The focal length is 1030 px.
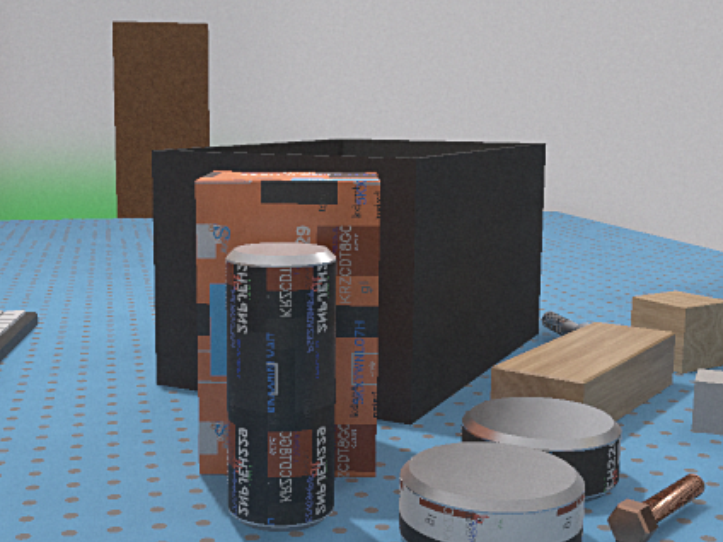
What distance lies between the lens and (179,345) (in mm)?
729

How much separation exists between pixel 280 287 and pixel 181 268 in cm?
26.6

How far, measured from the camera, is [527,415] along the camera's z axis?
0.568 m

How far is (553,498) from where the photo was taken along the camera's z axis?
452mm

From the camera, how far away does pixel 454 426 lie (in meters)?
0.658

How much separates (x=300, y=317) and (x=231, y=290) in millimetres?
37

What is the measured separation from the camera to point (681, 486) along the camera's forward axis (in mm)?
523

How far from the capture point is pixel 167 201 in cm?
71.6

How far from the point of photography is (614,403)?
666 millimetres

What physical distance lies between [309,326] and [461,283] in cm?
26.8

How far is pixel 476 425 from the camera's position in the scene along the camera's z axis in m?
0.550

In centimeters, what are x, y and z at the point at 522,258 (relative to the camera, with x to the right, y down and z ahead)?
(13.4, -1.1, 86.3)

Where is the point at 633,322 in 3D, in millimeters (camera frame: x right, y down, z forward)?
(217, 42, 832)

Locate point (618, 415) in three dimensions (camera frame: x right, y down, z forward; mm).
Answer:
(166, 93, 673)

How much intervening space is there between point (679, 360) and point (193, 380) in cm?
36.9

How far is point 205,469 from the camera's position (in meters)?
0.564

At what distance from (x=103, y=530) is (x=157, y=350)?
26.0 cm
